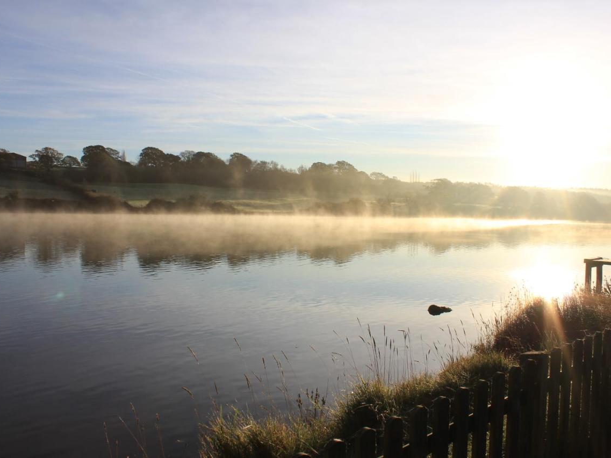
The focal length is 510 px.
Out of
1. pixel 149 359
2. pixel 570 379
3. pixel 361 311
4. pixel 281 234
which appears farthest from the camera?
pixel 281 234

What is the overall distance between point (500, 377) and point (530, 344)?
6930 millimetres

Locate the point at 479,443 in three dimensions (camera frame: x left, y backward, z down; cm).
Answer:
(-128, -373, 159)

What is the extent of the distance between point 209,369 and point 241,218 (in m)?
68.8

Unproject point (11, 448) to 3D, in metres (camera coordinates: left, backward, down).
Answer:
(4.03, -6.98, 3.00)

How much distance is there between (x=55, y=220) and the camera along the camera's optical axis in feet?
209

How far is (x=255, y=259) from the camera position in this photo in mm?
29030

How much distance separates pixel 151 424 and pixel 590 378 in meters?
5.95

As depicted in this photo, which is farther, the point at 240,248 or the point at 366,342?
the point at 240,248

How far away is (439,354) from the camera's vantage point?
10706mm

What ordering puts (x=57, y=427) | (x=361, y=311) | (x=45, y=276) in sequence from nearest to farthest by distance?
1. (x=57, y=427)
2. (x=361, y=311)
3. (x=45, y=276)

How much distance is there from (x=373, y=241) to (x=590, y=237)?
25586mm

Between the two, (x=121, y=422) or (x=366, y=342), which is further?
(x=366, y=342)

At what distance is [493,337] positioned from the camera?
1076cm

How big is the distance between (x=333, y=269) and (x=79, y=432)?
18.5 m

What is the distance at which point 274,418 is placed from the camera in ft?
23.7

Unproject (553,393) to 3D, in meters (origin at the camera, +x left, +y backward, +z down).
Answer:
(-2.13, -4.32, 1.41)

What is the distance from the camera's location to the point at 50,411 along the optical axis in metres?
8.14

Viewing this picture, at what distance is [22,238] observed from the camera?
40480 mm

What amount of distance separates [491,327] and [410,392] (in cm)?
651

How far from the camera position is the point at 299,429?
5.52m

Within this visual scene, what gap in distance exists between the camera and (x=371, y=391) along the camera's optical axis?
6577 millimetres

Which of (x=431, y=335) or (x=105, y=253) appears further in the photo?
(x=105, y=253)
